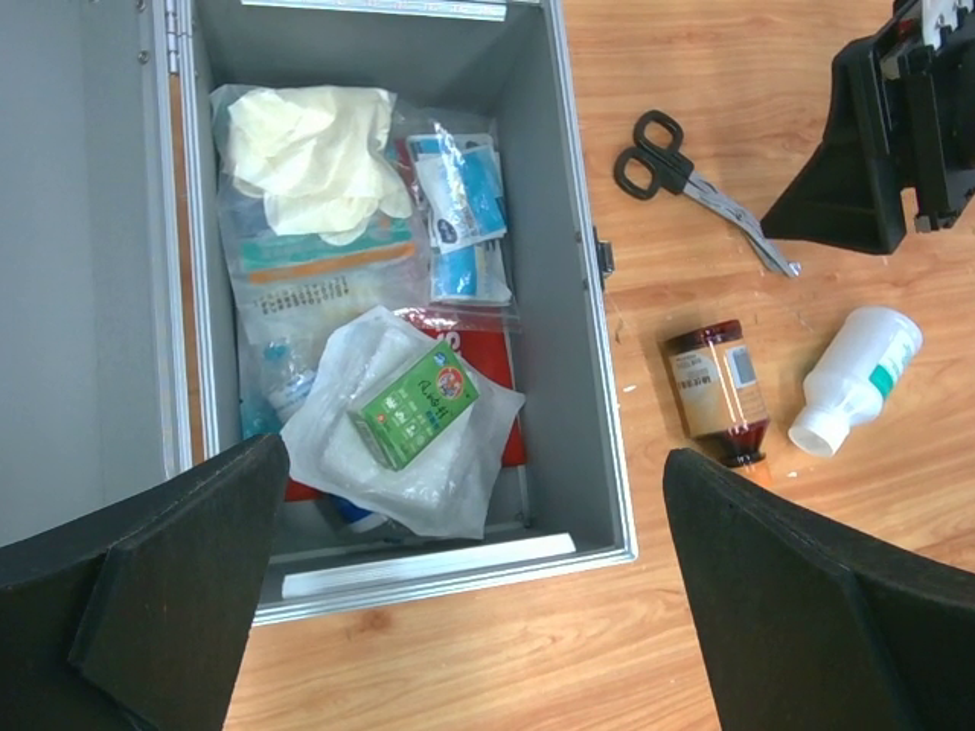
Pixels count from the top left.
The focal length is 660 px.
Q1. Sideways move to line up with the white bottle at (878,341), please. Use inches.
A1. Something like 9.7 in to the right.

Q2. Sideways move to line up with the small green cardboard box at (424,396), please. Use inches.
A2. Something like 1.0 in to the left.

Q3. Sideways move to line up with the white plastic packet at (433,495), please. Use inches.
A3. Something like 0.8 in to the left.

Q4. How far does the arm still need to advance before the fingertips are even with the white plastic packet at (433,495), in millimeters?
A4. The white plastic packet at (433,495): 72 mm.

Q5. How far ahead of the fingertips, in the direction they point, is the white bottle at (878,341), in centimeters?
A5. Still 19.6 cm.

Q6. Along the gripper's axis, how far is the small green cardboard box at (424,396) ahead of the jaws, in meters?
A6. About 0.102 m along the axis.

